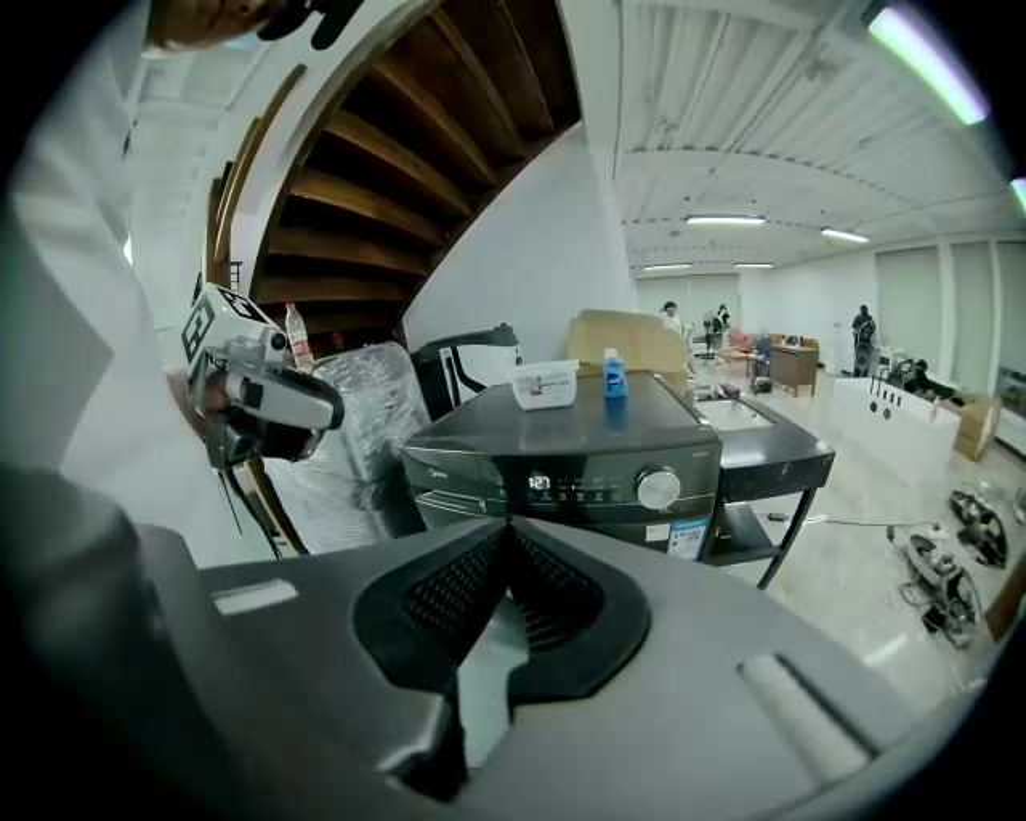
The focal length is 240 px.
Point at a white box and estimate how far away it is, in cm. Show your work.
Location: (545, 384)
Edges: (512, 389), (576, 382)
Apparent span = √((576 − 512)² + (389 − 382)²) = 64 px
Physical span ≈ 14.7 cm
Distance = focal length × physical span / apparent span = 240 × 14.7 / 64 = 55.1 cm
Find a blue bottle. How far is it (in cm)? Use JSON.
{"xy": [613, 377], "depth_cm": 54.2}
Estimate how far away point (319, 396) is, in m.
0.16
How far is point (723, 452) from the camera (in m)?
0.30
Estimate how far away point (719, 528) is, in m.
0.33
